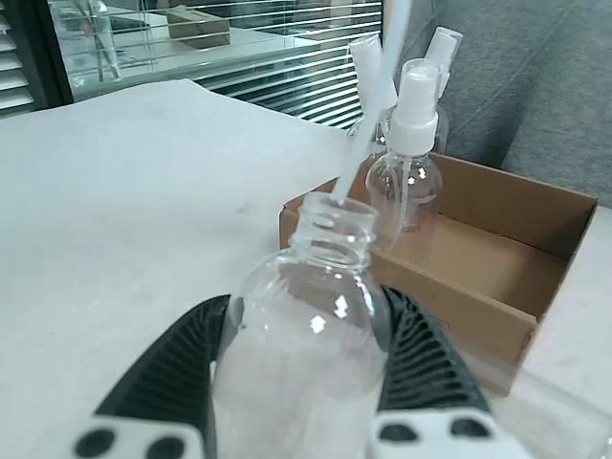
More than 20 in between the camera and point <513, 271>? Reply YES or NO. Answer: NO
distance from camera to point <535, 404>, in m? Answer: 0.216 m
